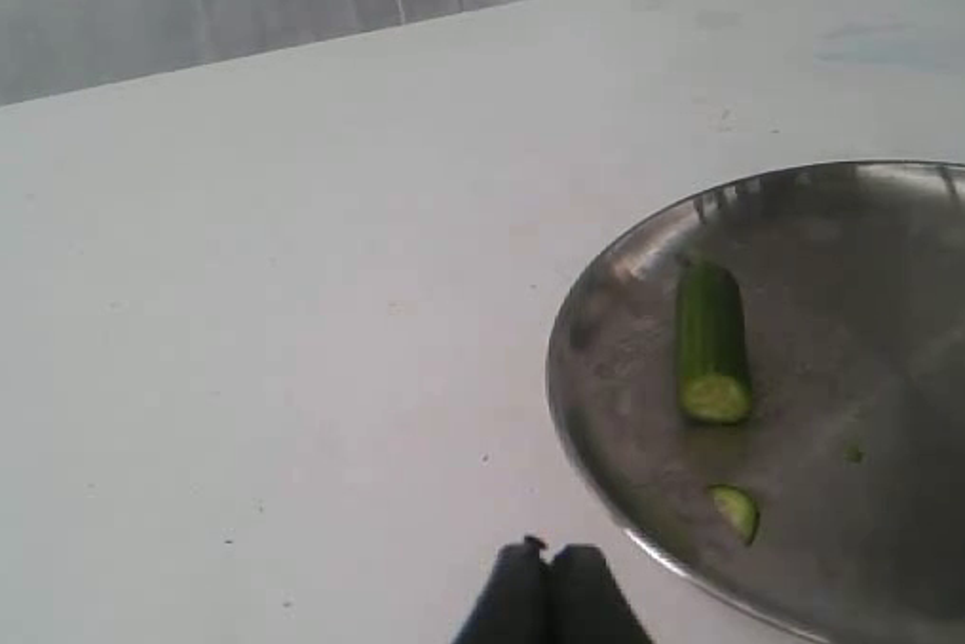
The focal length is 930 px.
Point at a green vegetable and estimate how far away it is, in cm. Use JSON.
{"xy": [715, 382], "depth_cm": 32.1}
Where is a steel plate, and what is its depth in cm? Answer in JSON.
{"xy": [939, 453], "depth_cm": 31.1}
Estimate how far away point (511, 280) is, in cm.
42.8
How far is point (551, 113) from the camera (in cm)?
57.4
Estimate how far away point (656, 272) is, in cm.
40.2
